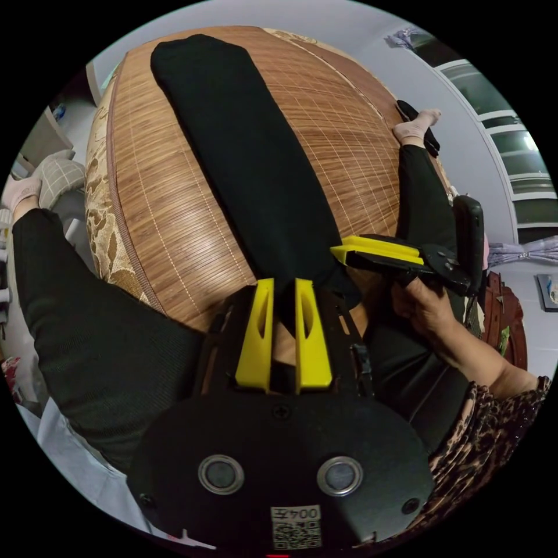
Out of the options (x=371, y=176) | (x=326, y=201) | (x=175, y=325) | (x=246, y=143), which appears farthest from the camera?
(x=371, y=176)

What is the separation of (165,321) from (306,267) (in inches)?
7.77

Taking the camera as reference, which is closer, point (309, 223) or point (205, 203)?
point (205, 203)

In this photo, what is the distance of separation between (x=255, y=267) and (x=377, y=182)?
384 mm

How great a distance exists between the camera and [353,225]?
11.73 inches

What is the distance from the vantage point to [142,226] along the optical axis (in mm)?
163

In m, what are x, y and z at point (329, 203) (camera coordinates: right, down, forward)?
(0.087, -0.151, 0.275)

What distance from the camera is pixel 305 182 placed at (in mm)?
230

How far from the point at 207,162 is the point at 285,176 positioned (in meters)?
0.118

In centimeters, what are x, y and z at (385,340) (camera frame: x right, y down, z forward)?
(21.1, 11.4, 28.7)

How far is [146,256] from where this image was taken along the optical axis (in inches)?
6.63

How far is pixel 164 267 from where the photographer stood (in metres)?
0.179

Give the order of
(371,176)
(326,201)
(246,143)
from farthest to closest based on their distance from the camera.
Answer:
(371,176)
(326,201)
(246,143)

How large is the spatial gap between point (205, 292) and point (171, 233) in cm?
9.1

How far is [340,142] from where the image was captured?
0.931 ft

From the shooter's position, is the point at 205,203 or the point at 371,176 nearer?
the point at 205,203

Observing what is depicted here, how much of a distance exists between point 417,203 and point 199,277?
513 millimetres

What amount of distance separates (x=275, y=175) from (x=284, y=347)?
264mm

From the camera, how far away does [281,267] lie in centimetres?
22.2

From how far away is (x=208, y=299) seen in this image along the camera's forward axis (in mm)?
203

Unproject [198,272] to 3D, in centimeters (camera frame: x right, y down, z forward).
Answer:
(-10.9, -1.6, 19.7)

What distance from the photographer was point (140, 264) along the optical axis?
0.540 ft
